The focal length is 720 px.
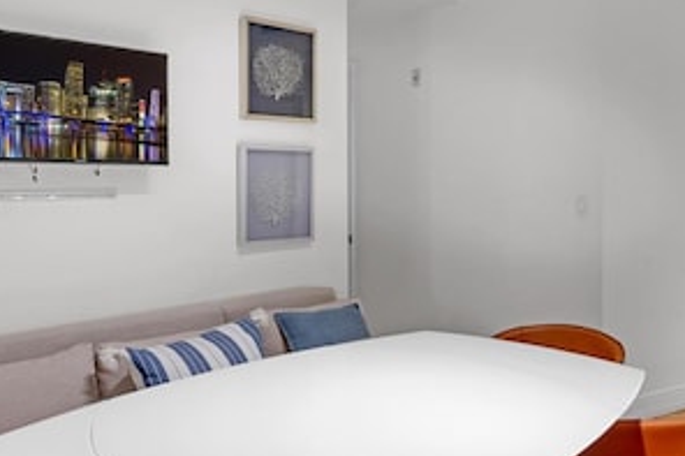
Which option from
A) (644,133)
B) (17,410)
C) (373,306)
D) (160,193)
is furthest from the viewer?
(373,306)

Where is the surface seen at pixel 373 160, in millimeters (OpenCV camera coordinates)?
(194, -450, 4751)

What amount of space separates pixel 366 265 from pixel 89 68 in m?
2.66

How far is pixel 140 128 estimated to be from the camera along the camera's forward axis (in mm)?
2688

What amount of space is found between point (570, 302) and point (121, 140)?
2.59 metres

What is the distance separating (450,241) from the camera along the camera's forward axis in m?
4.41

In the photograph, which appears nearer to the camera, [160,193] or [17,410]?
[17,410]

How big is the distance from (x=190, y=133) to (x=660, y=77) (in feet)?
8.92

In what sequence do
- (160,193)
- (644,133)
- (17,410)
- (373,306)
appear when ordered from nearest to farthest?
(17,410) → (160,193) → (644,133) → (373,306)

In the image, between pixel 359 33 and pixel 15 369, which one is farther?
pixel 359 33

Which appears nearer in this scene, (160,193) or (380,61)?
(160,193)

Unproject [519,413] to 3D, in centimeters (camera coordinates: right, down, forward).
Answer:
(42, 44, 180)

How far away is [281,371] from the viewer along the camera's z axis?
2196mm

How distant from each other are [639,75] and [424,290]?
173 centimetres

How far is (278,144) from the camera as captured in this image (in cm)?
330

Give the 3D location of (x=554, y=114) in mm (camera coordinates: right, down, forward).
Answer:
(1145, -627, 3993)

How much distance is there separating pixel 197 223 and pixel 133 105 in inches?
23.2

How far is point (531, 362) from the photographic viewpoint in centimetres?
230

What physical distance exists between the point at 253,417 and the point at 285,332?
105 cm

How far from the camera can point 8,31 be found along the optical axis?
2297 millimetres

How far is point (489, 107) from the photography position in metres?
4.22

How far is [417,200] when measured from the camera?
14.9 ft

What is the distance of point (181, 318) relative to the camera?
2774mm
